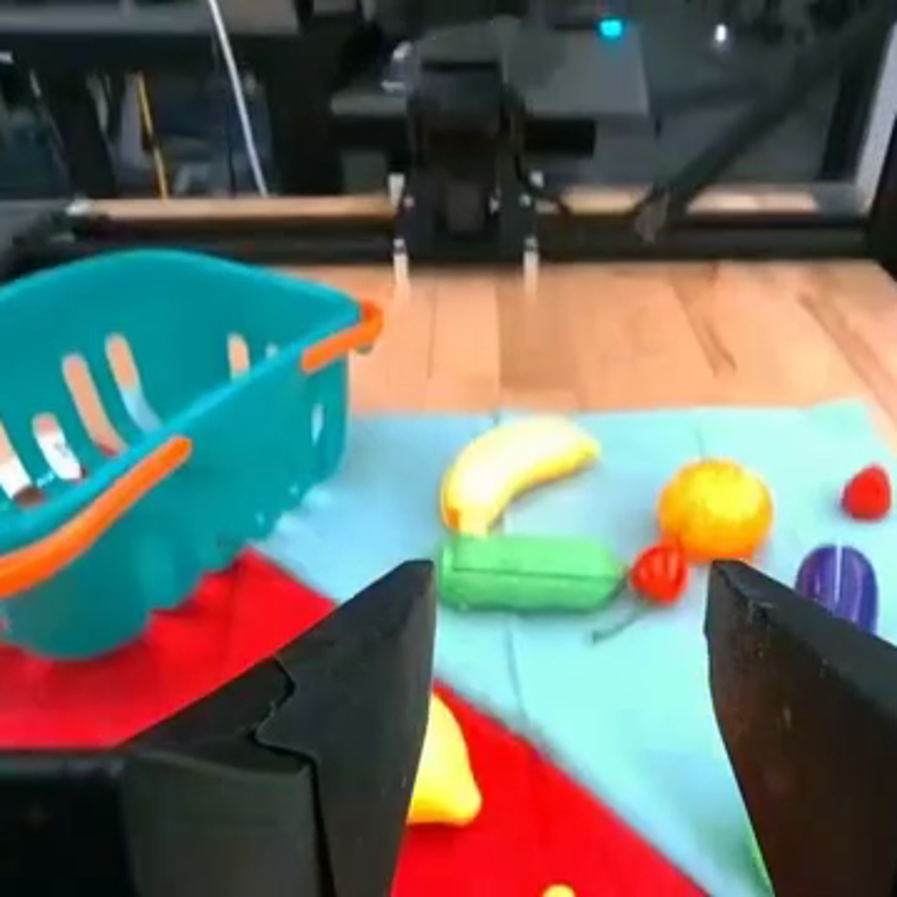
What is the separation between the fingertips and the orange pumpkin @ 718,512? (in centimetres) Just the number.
27.2
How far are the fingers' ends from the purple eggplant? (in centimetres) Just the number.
25.2
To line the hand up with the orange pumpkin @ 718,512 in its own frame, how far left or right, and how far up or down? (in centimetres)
right by 8.8 / down by 9.3
